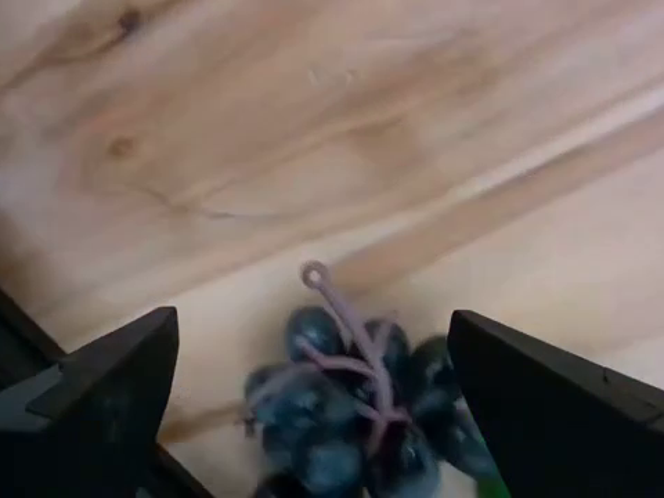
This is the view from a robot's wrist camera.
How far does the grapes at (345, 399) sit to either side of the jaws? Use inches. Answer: Right by 0.3 inches.
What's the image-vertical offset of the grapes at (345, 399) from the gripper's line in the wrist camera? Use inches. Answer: Down by 0.9 inches.
